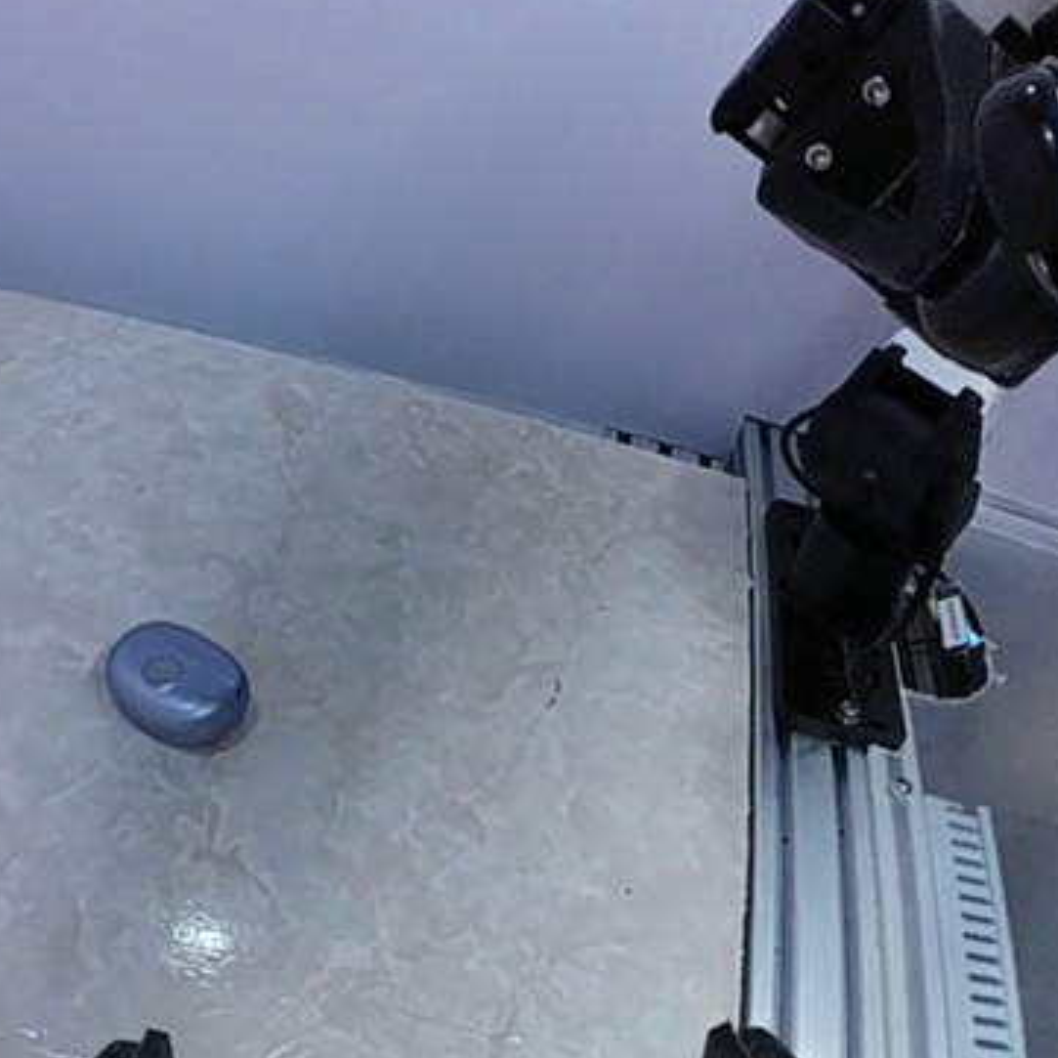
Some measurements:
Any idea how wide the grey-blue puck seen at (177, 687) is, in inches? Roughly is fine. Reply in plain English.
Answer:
The width of the grey-blue puck seen at (177, 687) is 2 in.
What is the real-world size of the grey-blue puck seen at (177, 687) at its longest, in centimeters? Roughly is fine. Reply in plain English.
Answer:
From one end to the other, the grey-blue puck seen at (177, 687) is roughly 7 cm.
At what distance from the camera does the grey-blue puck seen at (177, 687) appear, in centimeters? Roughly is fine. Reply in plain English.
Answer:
Seen from the camera, the grey-blue puck seen at (177, 687) lies at a depth of 41 cm.
